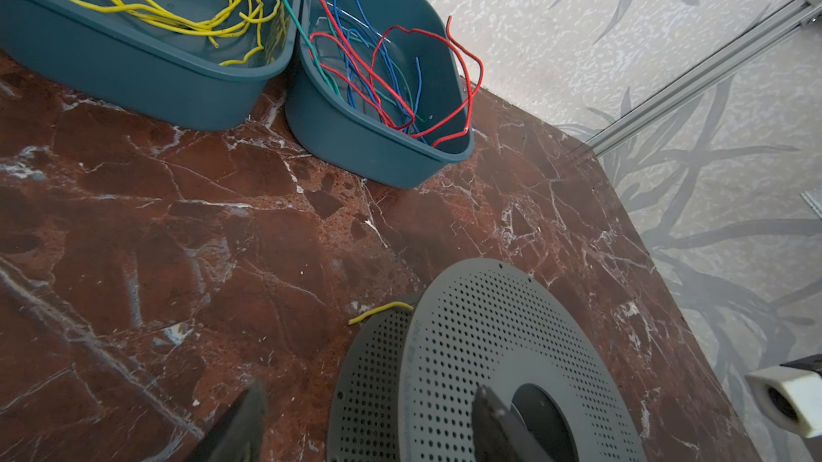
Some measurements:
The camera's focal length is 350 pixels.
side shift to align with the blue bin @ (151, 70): Left: 11.1cm
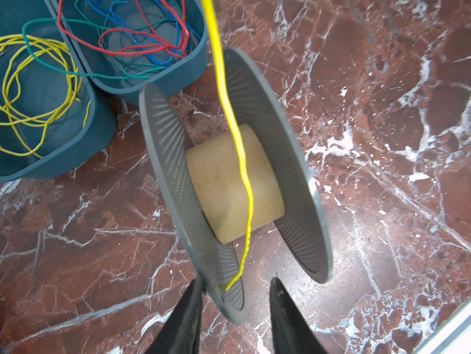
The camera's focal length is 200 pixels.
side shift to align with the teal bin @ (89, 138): Left: 18.4cm
